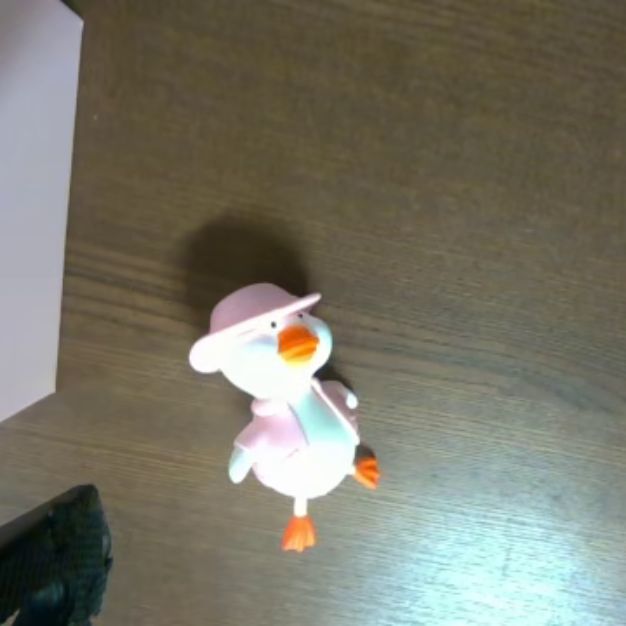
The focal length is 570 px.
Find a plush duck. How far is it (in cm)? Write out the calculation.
Pixel: (265, 345)
Endpoints: (242, 290), (313, 497)
Size in pixels = √((313 - 242)² + (497 - 290)²) = 219 px
Actual size ≈ 10.3 cm
Distance = focal length × actual size / size in pixels = 570 × 10.3 / 219 = 26.8 cm
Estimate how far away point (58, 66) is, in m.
0.254
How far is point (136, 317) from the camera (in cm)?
29.2
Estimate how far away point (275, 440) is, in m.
0.255
